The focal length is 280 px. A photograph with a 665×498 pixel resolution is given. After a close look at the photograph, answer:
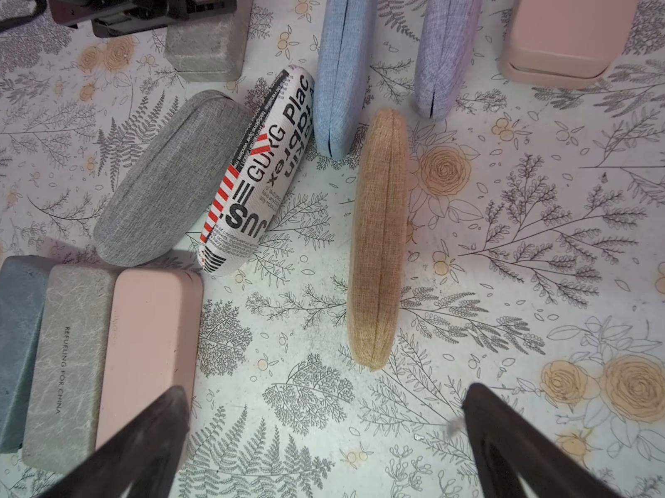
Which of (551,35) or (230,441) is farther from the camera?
(230,441)

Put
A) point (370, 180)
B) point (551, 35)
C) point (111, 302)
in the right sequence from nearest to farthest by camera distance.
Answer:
1. point (370, 180)
2. point (551, 35)
3. point (111, 302)

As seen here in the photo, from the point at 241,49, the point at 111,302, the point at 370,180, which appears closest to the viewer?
the point at 370,180

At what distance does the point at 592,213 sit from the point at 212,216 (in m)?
0.287

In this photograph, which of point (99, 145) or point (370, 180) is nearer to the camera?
point (370, 180)

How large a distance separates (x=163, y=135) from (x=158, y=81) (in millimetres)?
112

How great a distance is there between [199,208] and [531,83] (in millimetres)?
295

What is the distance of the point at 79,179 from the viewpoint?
0.891ft

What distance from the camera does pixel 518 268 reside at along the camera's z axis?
220 mm

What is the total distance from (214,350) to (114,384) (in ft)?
0.254

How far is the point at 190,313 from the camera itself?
0.768 feet

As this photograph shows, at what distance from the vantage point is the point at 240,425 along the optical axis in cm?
23.0

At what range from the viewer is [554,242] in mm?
220

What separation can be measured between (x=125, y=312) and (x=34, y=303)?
3.81 inches

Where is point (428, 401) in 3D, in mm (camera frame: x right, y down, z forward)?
(73, 109, 216)

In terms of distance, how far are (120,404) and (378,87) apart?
1.068ft

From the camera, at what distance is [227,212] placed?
0.196m

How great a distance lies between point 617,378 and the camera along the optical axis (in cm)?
20.6

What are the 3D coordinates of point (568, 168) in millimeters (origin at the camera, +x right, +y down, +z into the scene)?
(185, -59, 224)

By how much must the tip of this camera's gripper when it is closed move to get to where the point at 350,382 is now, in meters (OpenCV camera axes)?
(0.016, 0.050, 0.128)

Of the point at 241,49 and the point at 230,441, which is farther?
the point at 241,49

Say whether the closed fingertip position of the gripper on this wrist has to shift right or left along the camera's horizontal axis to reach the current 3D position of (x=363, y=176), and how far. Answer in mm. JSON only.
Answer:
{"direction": "right", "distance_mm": 21}

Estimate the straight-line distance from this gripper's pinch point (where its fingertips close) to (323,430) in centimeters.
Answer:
15.3

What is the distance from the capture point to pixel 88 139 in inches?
10.83

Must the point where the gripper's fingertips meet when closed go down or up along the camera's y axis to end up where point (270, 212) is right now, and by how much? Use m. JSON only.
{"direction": "up", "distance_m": 0.077}

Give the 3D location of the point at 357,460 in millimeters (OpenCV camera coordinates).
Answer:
(18, 152, 217)

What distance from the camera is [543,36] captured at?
0.639 ft
